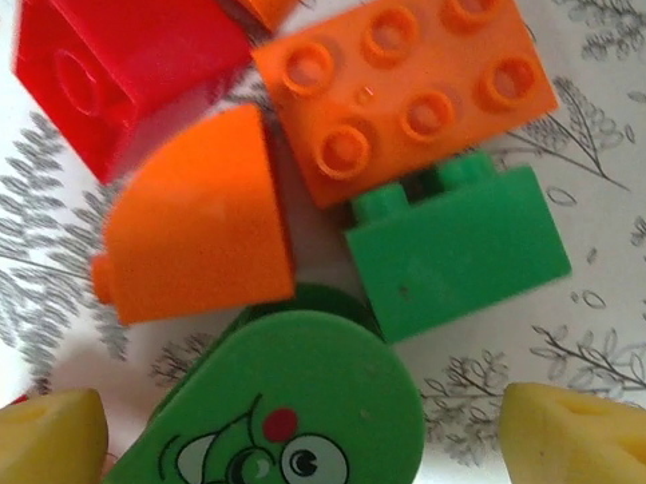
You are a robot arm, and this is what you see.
Ignoring horizontal offset, is the printed eye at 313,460 down or up from the orange brick at 423,72 in the frame?
Down
To bring the green brick at 450,253 to the printed eye, is the motion to the right or to the left in the image?
Left
Compared to the orange brick at 423,72, does the printed eye lie to the left or the right in this wrist-camera image?
Left
To get the green brick at 450,253 to the printed eye, which way does it have to go in the frame: down or up?
Down
